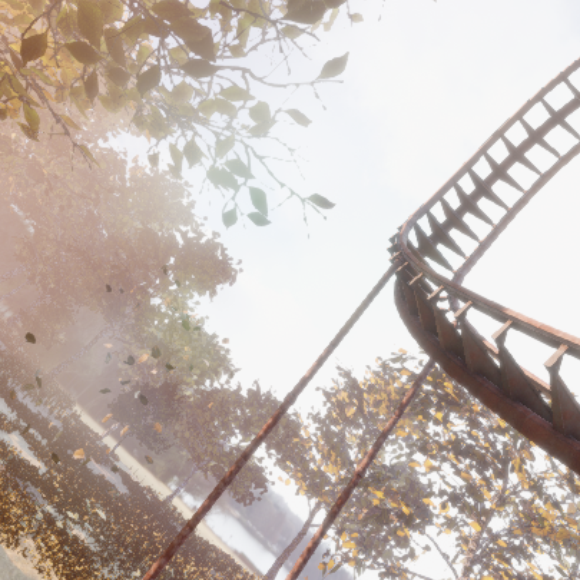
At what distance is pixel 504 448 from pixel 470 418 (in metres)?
3.01

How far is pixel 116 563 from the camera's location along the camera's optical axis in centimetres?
2410

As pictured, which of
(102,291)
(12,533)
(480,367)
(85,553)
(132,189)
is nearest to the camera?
(480,367)

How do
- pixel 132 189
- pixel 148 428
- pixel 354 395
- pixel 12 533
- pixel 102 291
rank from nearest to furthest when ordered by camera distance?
pixel 12 533
pixel 148 428
pixel 102 291
pixel 354 395
pixel 132 189

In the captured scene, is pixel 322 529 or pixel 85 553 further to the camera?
pixel 85 553

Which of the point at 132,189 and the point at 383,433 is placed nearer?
the point at 383,433

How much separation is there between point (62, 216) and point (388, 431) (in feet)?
233

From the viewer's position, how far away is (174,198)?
76.4m

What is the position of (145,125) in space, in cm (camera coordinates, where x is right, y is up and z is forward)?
(-363, 416, 1101)

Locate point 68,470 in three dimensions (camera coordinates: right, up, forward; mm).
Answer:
(-13944, -11059, 29962)

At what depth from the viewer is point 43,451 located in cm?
2866

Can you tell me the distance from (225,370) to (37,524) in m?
53.8

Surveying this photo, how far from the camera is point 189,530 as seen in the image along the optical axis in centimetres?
797

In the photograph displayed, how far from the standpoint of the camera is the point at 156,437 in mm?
44534

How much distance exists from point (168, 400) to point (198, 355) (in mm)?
16534

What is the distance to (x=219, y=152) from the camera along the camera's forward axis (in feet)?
27.0

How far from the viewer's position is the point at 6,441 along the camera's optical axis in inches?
929

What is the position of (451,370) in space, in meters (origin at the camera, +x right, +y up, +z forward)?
(2.78, -1.33, 8.16)

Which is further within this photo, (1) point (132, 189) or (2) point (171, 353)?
(1) point (132, 189)

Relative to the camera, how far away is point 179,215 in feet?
257

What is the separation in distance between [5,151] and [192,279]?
26.7m

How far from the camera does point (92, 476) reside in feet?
116

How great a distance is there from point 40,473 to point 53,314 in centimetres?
3768
